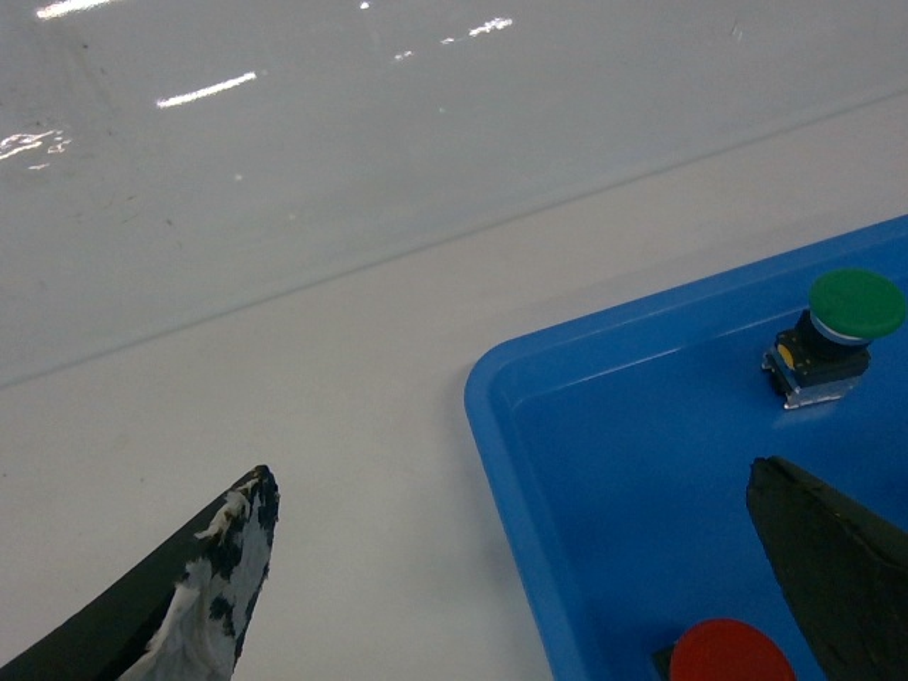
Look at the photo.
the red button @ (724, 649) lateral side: right
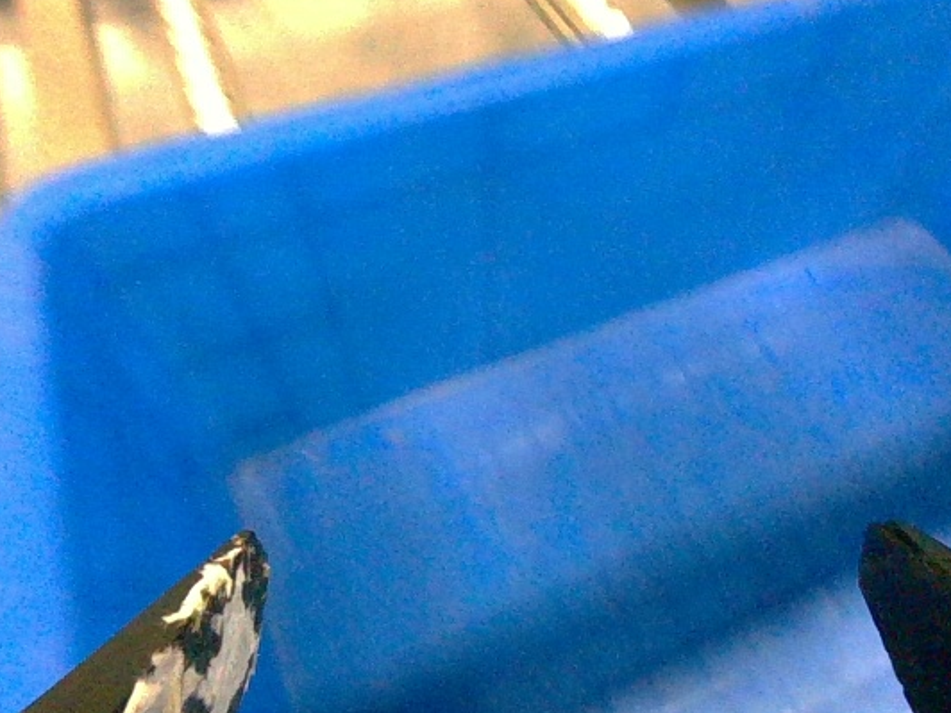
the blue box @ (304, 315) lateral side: left
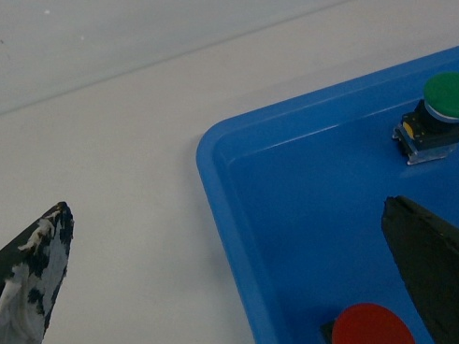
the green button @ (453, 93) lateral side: right
